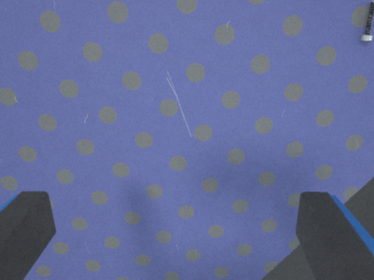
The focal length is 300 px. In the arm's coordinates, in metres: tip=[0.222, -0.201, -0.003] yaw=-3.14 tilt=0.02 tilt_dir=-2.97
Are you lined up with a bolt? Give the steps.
Bolt: pixel (369, 20)
Going straight down, the gripper lands at: (183, 131)
Gap right in the picture ≈ 0.096 m
Gap up in the picture ≈ 0.061 m
Picture right, in the arm's axes = (cos(yaw), sin(yaw)) = (cos(-3.14), sin(-3.14)) = (-1.000, -0.002)
Picture up, in the arm's axes = (-sin(yaw), cos(yaw)) = (0.002, -1.000)
Move = gap right × picture right + gap up × picture up = 0.096 × (-1.000, -0.002) + 0.061 × (0.002, -1.000) = (-0.096, -0.061) m
Target = tip + move = (0.222, -0.201) + (-0.096, -0.061) = (0.126, -0.262) m
Distance to move = √((-0.096)² + (-0.061)²) = 0.114 m
Lined up (within 0.02 m)? 0.114 ≥ 0.02, so no
